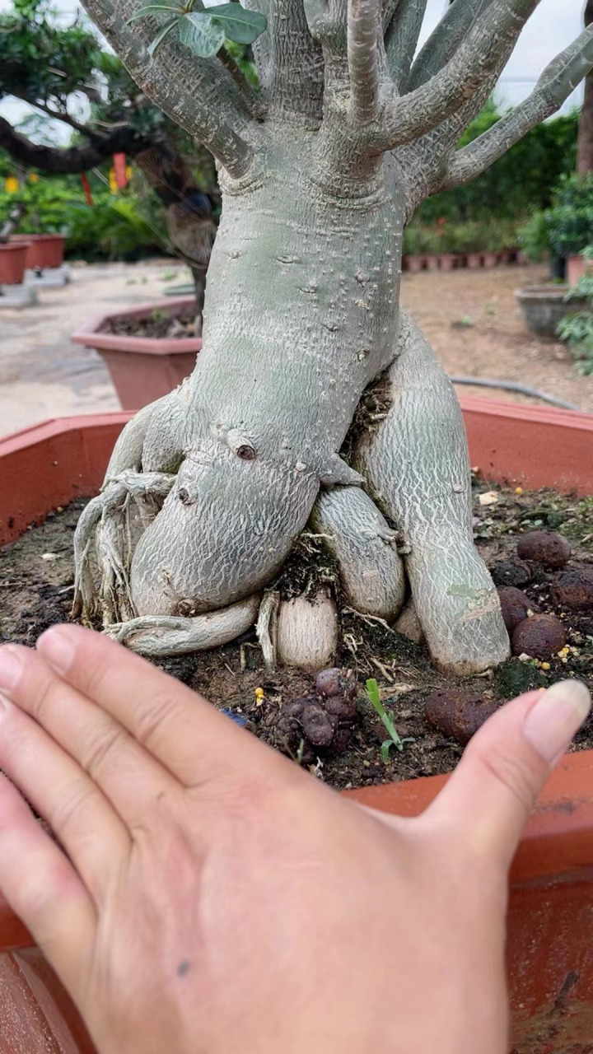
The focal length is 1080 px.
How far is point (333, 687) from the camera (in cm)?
68.4
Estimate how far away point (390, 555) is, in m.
0.74
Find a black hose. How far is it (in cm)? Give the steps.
Location: (515, 389)
Edges: (450, 375), (585, 411)
Size in the image = √((585 − 450)² + (411 − 375)²) = 140 px
Physical size ≈ 22.0 cm
Distance = focal length × physical size ÷ size in the image = 1080 × 22.0 ÷ 140 = 169.7 cm
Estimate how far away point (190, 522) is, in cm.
71.6
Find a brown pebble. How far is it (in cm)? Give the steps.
Location: (458, 712)
Edges: (424, 711), (491, 715)
Size in the image = √((491 − 424)² + (715 − 711)²) = 67 px
Physical size ≈ 4.1 cm
Distance = focal length × physical size ÷ size in the image = 1080 × 4.1 ÷ 67 = 66.1 cm
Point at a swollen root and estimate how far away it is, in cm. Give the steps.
Location: (184, 631)
Edges: (113, 639), (255, 617)
Size in the image = √((255 − 113)² + (639 − 617)²) = 144 px
Physical size ≈ 9.7 cm
Distance = focal length × physical size ÷ size in the image = 1080 × 9.7 ÷ 144 = 72.8 cm
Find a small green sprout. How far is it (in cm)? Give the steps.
Location: (386, 722)
Edges: (370, 678), (400, 752)
Size in the image = √((400 − 370)² + (752 − 678)²) = 80 px
Physical size ≈ 4.9 cm
Distance = focal length × physical size ÷ size in the image = 1080 × 4.9 ÷ 80 = 66.2 cm
